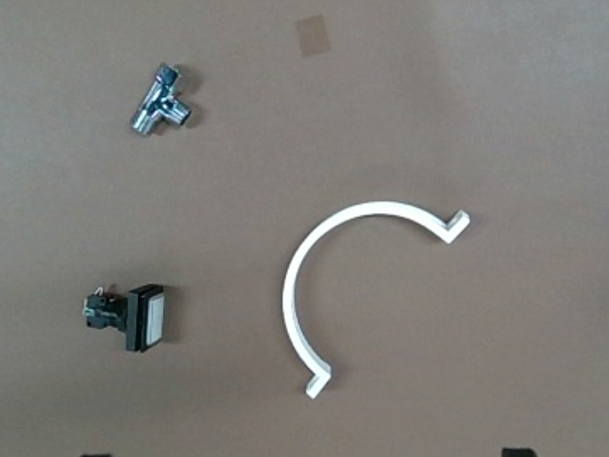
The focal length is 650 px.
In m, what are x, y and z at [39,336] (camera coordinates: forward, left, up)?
(0.577, 0.226, -0.093)

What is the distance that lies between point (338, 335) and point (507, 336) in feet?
0.471

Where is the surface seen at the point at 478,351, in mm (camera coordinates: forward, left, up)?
(550, -149, -106)

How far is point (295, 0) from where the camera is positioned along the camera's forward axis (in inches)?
20.58

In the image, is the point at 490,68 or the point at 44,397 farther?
the point at 44,397

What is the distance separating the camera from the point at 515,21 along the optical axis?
51.2cm

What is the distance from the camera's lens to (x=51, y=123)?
1.808ft

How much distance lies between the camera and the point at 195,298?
56.2 cm

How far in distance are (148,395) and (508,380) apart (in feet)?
1.021

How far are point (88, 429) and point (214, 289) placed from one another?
0.169m

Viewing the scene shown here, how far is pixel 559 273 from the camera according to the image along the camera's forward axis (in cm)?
53.6

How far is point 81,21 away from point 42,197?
0.489 ft

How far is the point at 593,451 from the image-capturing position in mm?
554

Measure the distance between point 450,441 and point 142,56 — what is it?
41.7 centimetres

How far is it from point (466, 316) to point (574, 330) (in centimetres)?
9.3

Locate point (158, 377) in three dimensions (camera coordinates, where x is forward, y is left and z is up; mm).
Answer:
(574, 124, -128)

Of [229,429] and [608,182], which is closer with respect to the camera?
[608,182]

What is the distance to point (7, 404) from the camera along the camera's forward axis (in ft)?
1.928

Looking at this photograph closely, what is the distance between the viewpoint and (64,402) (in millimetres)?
583

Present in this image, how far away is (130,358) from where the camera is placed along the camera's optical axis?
573 mm
